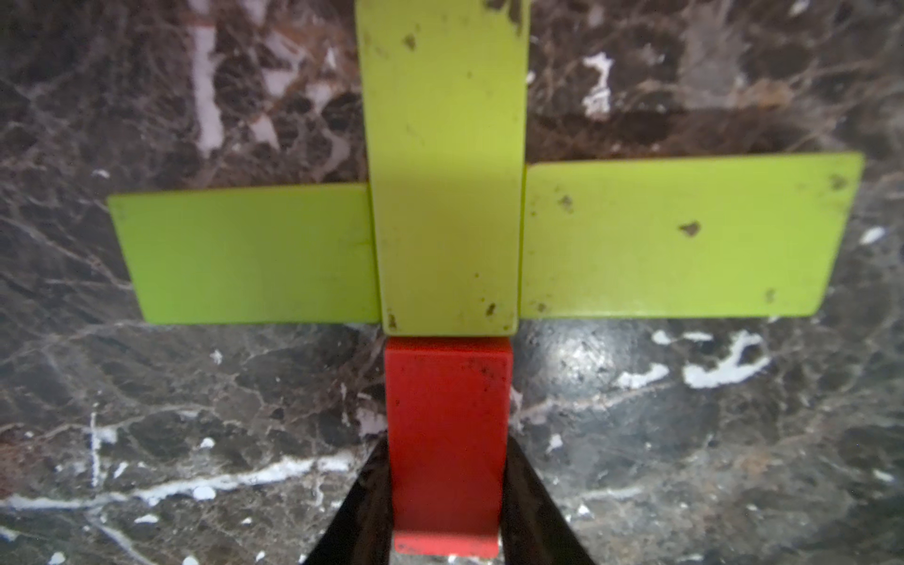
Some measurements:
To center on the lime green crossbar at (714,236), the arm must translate right.
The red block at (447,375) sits 3.8 centimetres from the gripper's fingertips.
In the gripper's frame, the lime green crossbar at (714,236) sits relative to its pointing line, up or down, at 6.7 centimetres up.
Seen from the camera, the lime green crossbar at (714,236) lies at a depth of 6.1 centimetres.
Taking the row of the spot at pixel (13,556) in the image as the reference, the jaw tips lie above it.
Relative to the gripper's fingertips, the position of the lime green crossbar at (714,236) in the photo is higher.
